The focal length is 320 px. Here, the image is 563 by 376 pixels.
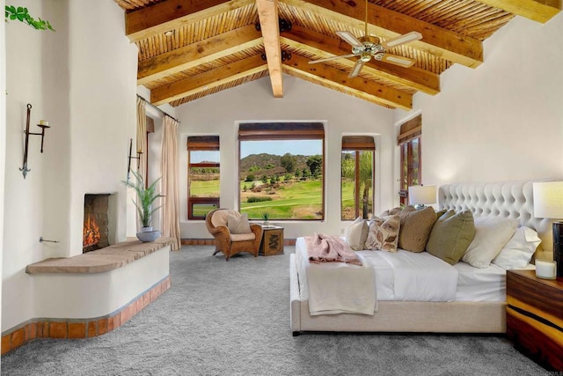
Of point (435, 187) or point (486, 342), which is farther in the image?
point (435, 187)

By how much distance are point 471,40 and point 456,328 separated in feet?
10.1

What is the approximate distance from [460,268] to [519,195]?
0.92m

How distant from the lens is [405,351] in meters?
2.30

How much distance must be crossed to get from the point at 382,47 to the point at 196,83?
360 centimetres

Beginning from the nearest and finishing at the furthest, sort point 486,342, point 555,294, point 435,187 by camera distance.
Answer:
point 555,294, point 486,342, point 435,187

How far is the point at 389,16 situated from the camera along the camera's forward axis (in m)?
3.56

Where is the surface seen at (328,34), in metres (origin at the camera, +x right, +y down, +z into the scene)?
(0.69, -2.23, 4.64)

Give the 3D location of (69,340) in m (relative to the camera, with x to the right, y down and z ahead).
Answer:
(-1.64, 1.18, 2.47)

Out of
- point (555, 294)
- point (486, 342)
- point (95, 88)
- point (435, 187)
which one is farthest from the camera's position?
point (435, 187)

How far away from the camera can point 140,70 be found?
179 inches

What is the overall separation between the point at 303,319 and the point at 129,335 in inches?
55.1

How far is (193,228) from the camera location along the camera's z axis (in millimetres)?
6762

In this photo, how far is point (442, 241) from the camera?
2846 millimetres

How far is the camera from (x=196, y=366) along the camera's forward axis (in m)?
2.11

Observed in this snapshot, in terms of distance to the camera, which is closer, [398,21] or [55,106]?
[55,106]

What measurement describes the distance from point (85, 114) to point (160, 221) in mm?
3419

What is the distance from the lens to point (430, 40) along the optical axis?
358 centimetres

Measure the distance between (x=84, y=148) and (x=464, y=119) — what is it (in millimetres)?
4277

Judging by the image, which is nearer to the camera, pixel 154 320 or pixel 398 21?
pixel 154 320

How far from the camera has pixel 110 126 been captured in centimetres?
337

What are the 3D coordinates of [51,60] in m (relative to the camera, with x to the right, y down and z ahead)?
(-1.92, -1.06, 2.65)

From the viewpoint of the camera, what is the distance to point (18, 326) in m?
2.36
